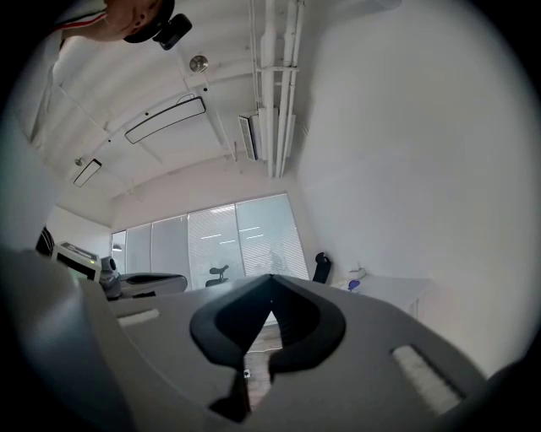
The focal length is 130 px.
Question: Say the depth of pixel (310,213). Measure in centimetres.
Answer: Estimated at 216.3 cm.

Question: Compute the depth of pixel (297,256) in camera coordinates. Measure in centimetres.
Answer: It's about 207.1 cm away.

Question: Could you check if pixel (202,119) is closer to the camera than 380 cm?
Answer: yes

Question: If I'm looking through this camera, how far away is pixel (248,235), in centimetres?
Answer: Somewhere near 218.7 cm.

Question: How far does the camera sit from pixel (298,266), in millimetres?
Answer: It's roughly 2023 mm from the lens.

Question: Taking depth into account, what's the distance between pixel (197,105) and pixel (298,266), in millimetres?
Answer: I get 2617 mm.

